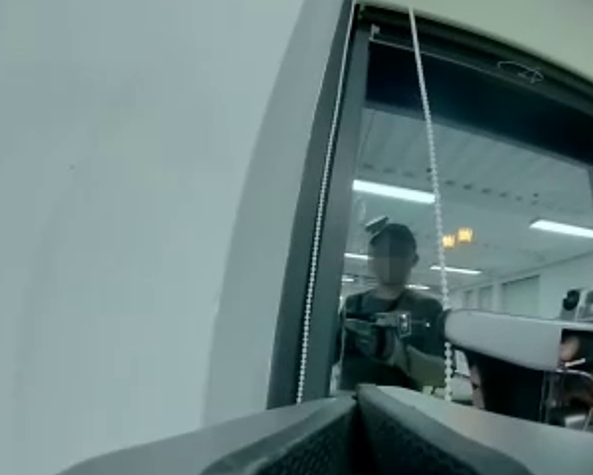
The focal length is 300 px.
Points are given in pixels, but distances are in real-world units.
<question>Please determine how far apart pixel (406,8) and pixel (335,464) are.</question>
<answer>26.3 inches</answer>
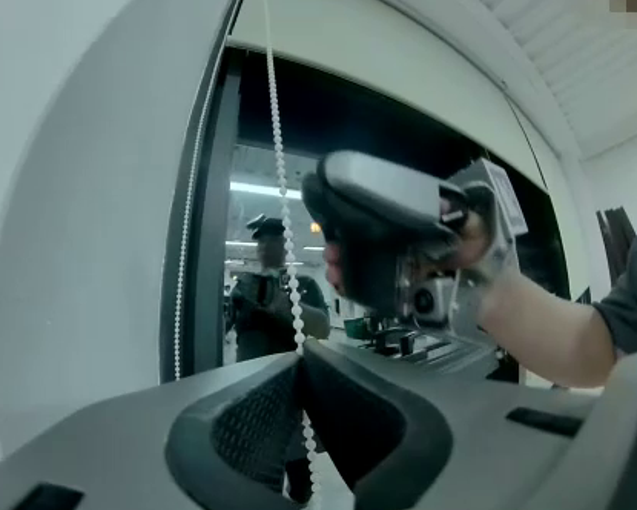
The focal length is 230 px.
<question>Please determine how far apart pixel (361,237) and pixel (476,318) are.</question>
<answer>4.1 inches</answer>
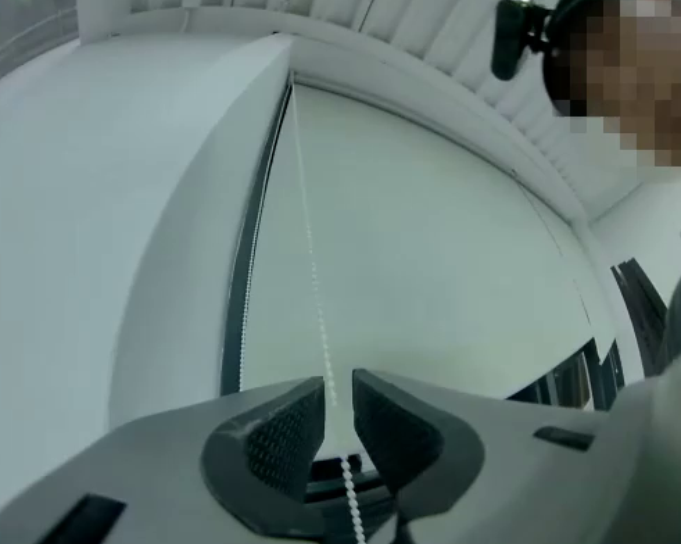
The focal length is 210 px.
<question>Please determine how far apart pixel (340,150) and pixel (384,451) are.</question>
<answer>23.7 inches</answer>
